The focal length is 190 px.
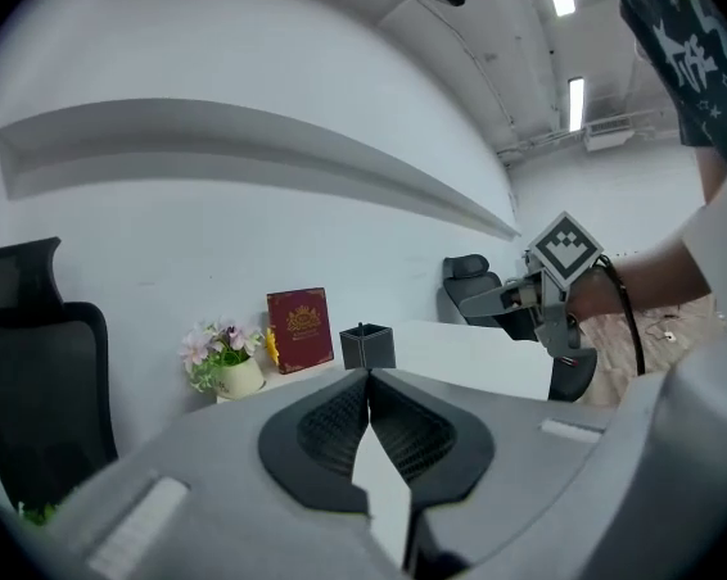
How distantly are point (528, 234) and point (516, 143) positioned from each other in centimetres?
202.0

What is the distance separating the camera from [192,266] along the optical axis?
416mm

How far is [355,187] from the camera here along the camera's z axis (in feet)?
2.491

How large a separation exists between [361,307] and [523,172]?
524.6 centimetres

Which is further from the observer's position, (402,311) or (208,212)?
(402,311)

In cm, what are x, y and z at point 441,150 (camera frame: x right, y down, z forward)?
(50.6, -90.3, 102.6)

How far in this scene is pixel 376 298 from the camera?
833 mm

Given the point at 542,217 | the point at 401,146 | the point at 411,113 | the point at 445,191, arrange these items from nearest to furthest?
the point at 401,146
the point at 411,113
the point at 445,191
the point at 542,217

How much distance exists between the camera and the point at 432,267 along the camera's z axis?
1.126 meters

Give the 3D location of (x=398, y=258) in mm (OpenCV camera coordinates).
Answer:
(173, -154, 929)

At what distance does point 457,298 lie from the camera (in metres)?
1.071

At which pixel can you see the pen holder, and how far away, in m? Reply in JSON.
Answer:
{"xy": [365, 348], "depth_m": 0.379}

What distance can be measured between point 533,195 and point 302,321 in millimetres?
5323

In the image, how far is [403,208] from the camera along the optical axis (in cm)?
96.4

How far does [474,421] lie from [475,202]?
1744 mm

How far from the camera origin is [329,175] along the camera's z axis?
26.76 inches

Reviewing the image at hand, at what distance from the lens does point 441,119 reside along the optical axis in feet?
3.678

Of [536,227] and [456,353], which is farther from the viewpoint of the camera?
[536,227]
